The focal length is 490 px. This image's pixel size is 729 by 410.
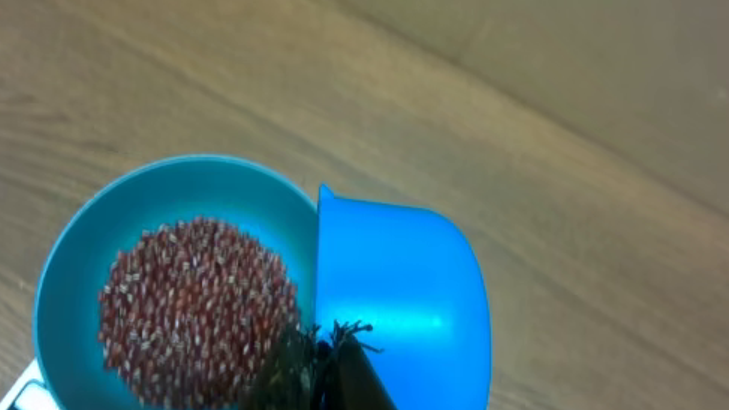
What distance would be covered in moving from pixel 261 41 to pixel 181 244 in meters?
0.23

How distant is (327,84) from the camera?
1.488 ft

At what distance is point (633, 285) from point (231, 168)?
37.1cm

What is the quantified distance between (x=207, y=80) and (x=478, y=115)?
0.856 ft

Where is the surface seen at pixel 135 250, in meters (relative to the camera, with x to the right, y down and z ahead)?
(-0.149, 0.030, 0.307)

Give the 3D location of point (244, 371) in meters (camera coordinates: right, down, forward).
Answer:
(-0.074, 0.102, 0.298)

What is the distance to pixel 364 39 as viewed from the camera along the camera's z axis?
484 mm

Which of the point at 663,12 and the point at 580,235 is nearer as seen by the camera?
the point at 663,12

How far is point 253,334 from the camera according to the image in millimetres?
306

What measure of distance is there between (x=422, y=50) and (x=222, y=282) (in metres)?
0.32

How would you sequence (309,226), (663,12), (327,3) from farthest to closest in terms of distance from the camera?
1. (327,3)
2. (663,12)
3. (309,226)

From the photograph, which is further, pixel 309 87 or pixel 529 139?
pixel 529 139

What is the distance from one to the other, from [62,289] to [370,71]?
326 mm

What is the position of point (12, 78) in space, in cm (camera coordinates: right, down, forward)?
(-29.7, -10.6, 38.1)

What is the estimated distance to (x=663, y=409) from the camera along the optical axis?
0.42m

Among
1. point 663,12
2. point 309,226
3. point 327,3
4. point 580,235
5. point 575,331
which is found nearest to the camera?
point 309,226

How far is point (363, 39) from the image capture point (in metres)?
0.48

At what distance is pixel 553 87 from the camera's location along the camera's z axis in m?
0.47

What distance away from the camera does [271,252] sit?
0.34m

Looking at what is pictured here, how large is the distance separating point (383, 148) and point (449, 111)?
8.3 centimetres

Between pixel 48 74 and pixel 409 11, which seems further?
pixel 409 11

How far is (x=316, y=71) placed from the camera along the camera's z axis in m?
0.46

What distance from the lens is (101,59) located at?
40.6 cm
